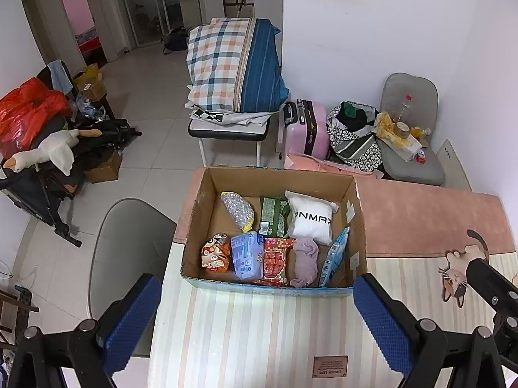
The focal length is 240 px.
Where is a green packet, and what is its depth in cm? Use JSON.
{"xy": [276, 209], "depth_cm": 53.2}
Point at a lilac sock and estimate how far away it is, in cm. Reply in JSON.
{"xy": [306, 249], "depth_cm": 46.1}
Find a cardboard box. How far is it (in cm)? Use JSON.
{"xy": [107, 171], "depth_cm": 152.8}
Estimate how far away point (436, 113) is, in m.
1.002
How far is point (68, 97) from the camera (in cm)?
144.6
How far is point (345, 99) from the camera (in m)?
1.190
